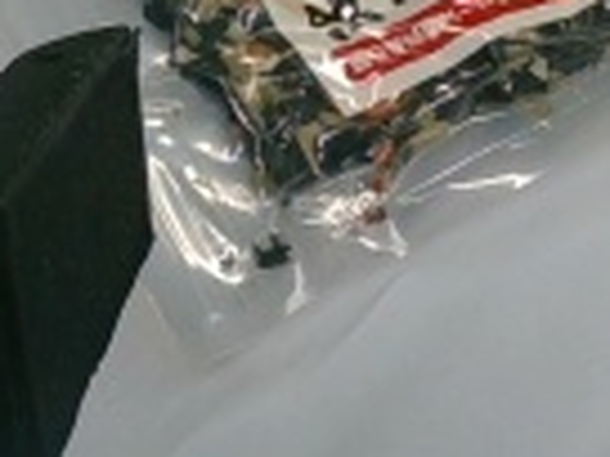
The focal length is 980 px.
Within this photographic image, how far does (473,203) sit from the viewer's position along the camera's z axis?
0.242m

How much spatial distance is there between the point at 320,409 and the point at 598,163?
0.100m

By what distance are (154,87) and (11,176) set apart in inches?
6.85

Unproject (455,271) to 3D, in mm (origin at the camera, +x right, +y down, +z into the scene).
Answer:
(37, 10, 236)

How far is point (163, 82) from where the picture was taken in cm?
24.9

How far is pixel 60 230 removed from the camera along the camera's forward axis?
85 mm

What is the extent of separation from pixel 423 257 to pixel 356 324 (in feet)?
0.080

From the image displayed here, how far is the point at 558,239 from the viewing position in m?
0.241

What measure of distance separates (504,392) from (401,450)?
27 mm

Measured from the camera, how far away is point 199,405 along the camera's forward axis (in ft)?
0.716

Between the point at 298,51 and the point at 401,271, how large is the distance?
64 millimetres

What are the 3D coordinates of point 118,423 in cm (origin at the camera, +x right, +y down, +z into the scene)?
(-3.9, 4.1, 21.5)

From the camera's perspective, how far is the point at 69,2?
26.3cm

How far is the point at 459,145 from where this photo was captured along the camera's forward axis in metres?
0.240

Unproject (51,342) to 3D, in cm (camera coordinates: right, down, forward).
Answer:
(-2.1, 0.9, 8.4)

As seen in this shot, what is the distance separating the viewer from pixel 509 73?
9.63 inches

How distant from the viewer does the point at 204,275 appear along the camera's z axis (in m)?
0.225

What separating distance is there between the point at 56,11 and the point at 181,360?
10.3 centimetres
